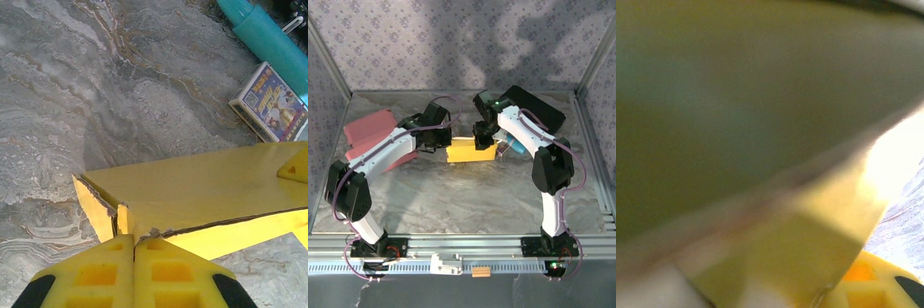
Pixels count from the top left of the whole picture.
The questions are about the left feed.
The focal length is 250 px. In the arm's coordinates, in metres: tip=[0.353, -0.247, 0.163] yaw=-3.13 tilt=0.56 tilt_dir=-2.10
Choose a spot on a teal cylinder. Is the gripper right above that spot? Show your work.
Teal cylinder: pixel (279, 51)
Where the gripper would land: (115, 231)
Offset right in the image ≈ 0.200 m
Offset up in the image ≈ 0.148 m
Image right, in the arm's axes = (cos(yaw), sin(yaw)) = (cos(-3.13), sin(-3.13)) = (-1.000, -0.012)
Image up, in the arm's axes = (-sin(yaw), cos(yaw)) = (0.012, -1.000)
Move = offset right * image right + offset up * image up = 0.200 * (-1.000, -0.012) + 0.148 * (0.012, -1.000) = (-0.198, -0.150) m
New position = tip + move = (0.353, -0.247) + (-0.198, -0.150) = (0.155, -0.397) m
Length of the move = sqrt((-0.198)^2 + (-0.150)^2) = 0.248 m
Lined up (within 0.02 m)? 0.248 >= 0.02, so no
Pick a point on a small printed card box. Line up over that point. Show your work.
Small printed card box: pixel (269, 103)
Where the gripper would land: (115, 231)
Offset right in the image ≈ 0.198 m
Offset up in the image ≈ 0.096 m
Image right, in the arm's axes = (cos(yaw), sin(yaw)) = (cos(-3.13), sin(-3.13)) = (-1.000, -0.012)
Image up, in the arm's axes = (-sin(yaw), cos(yaw)) = (0.012, -1.000)
Move = offset right * image right + offset up * image up = 0.198 * (-1.000, -0.012) + 0.096 * (0.012, -1.000) = (-0.197, -0.098) m
New position = tip + move = (0.353, -0.247) + (-0.197, -0.098) = (0.156, -0.345) m
Length of the move = sqrt((-0.197)^2 + (-0.098)^2) = 0.220 m
Lined up before moving (within 0.02 m)? 0.220 >= 0.02, so no
